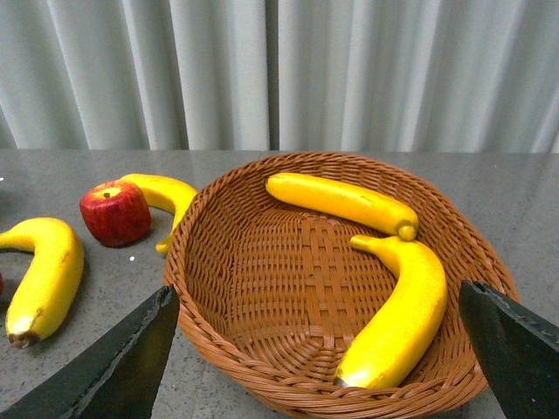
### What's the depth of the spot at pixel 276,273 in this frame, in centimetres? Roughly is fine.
That's 33 centimetres.

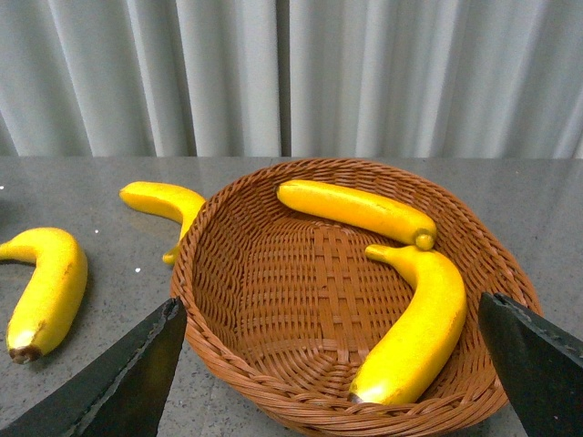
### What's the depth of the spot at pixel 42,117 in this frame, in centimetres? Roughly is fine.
That's 65 centimetres.

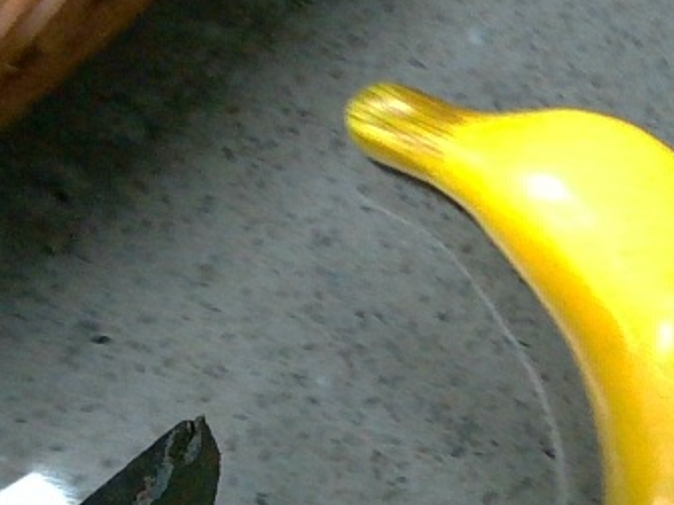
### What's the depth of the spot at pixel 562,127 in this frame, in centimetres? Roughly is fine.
That's 15 centimetres.

